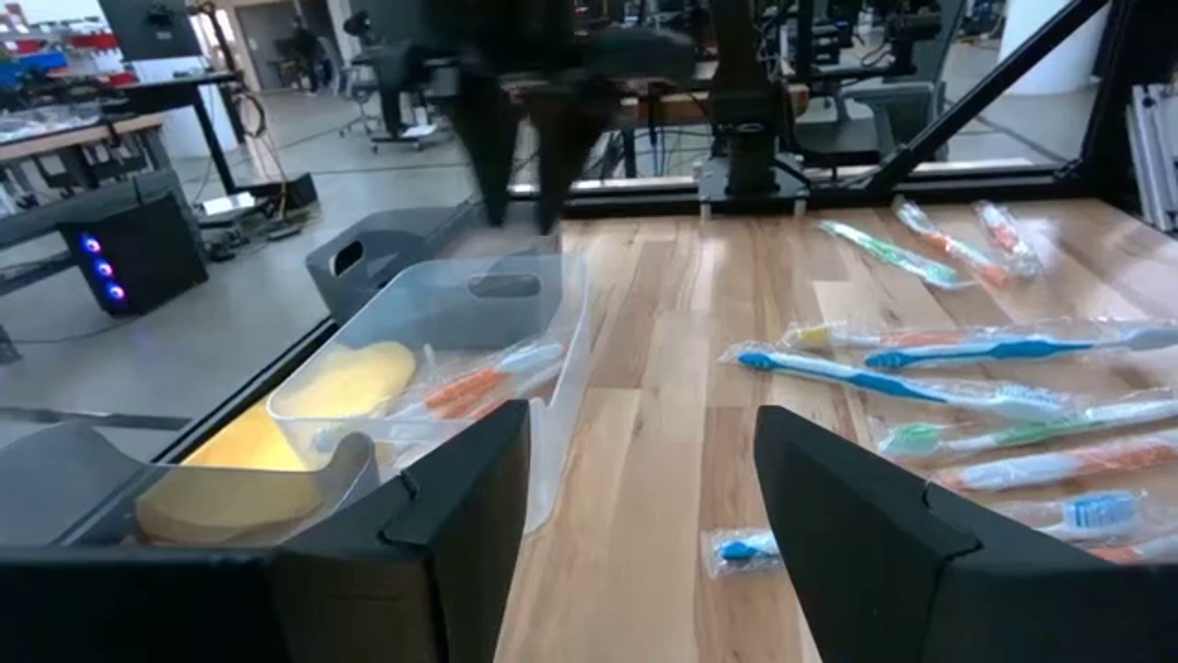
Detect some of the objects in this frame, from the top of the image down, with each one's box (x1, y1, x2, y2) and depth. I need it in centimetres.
office chair: [836, 0, 966, 157]; 173.3 cm
black computer tower: [59, 192, 208, 317]; 292.6 cm
green toothbrush: [819, 221, 970, 289]; 51.2 cm
clear plastic bin: [267, 254, 591, 532]; 47.3 cm
blue toothbrush: [865, 326, 1178, 368]; 39.1 cm
yellow sponge: [276, 341, 416, 418]; 39.7 cm
blue toothbrush: [738, 352, 1068, 422]; 33.0 cm
green toothbrush: [880, 400, 1178, 457]; 32.0 cm
yellow sponge: [136, 470, 322, 545]; 32.5 cm
blue toothbrush: [994, 490, 1149, 541]; 26.2 cm
blue toothbrush: [718, 530, 780, 562]; 27.8 cm

